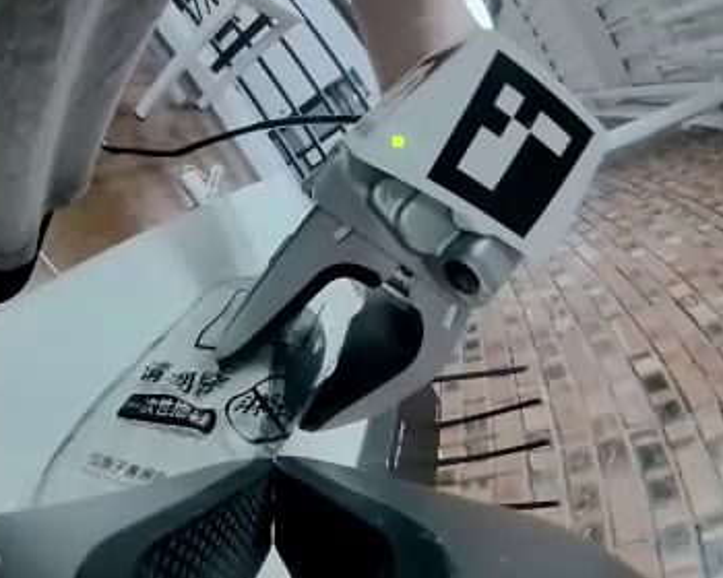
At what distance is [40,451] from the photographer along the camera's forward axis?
10.2 cm

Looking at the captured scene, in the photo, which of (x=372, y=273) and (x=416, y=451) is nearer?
(x=372, y=273)

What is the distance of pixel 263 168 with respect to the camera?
2.002 metres

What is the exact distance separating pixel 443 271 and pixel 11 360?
0.796 feet

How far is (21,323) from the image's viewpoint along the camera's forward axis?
0.115 m

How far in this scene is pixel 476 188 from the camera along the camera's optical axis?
0.120 m

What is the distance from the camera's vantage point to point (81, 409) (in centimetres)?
13.3

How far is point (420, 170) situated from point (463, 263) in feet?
0.140

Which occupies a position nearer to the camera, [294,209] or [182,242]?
[182,242]

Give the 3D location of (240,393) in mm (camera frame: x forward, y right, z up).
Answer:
(138, -57, -52)

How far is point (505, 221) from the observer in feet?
0.417

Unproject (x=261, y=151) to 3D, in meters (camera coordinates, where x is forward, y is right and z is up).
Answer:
(1.969, -0.649, 0.960)

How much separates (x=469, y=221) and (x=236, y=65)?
2.215m

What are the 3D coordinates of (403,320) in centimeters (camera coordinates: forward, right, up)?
(17.8, 2.4, -1.8)

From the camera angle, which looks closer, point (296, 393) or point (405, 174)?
point (405, 174)

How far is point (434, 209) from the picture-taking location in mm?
135

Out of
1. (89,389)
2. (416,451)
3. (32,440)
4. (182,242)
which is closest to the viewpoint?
(32,440)

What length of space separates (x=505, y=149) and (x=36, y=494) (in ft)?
0.925

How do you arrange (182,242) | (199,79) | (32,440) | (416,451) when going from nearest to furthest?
1. (32,440)
2. (182,242)
3. (416,451)
4. (199,79)

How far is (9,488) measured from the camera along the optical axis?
0.257ft

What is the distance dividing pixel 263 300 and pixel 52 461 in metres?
0.162

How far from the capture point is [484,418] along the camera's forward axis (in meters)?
0.634

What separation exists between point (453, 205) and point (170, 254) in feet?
0.761
